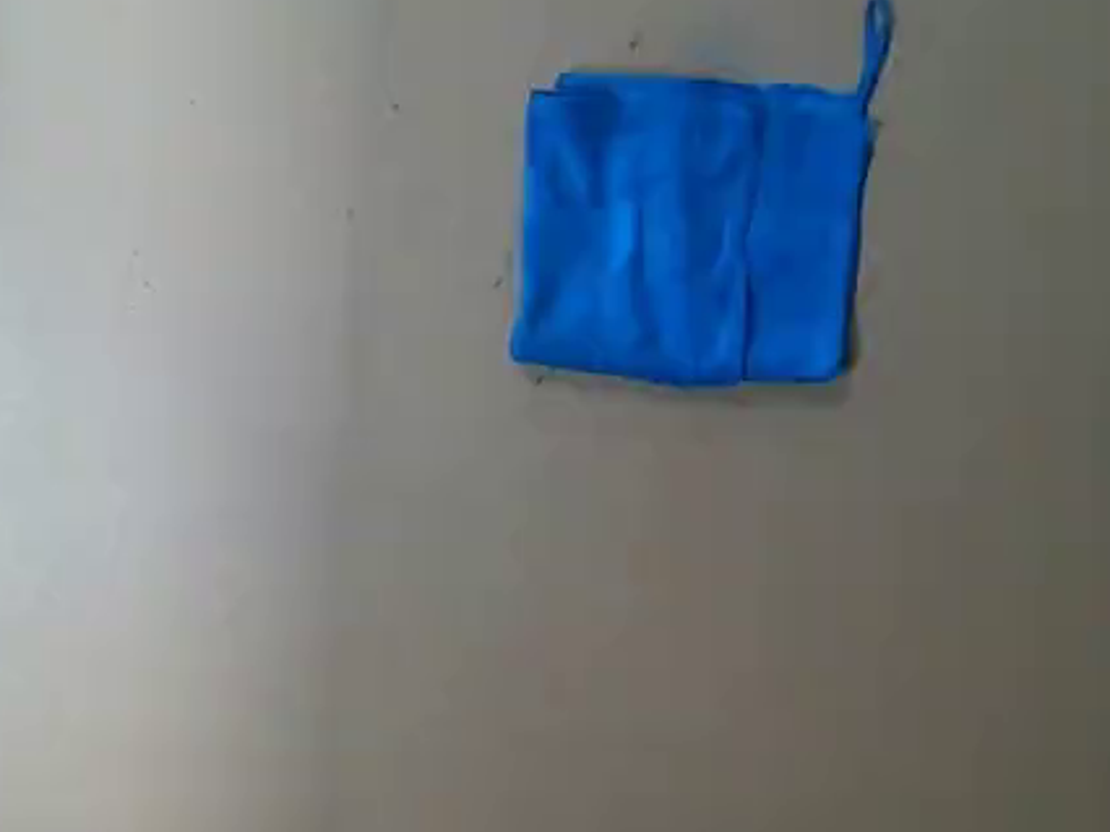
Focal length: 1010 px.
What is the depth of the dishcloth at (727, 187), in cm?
51.1
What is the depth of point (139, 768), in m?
0.599
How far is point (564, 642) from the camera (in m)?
0.572
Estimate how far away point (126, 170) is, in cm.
51.8
